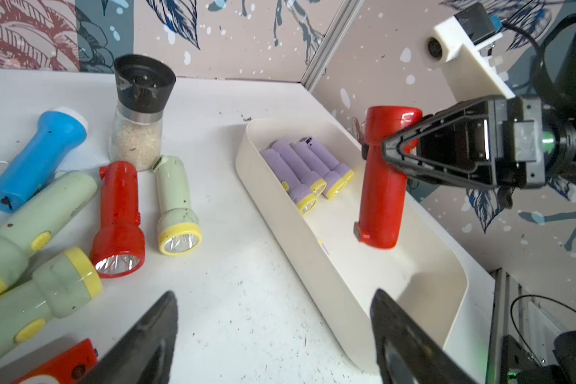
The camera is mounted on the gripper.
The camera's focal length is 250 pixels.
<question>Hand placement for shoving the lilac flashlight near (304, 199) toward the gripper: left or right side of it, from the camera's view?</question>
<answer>Right.</answer>
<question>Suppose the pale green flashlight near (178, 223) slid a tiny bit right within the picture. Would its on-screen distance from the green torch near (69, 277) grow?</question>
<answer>Yes.</answer>
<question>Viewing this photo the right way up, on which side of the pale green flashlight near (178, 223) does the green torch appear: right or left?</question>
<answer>Left.</answer>
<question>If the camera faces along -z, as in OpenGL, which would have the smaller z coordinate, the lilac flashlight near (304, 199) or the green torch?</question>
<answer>The lilac flashlight.</answer>
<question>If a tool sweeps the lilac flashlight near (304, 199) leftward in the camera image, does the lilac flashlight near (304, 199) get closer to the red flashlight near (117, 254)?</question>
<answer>Yes.</answer>
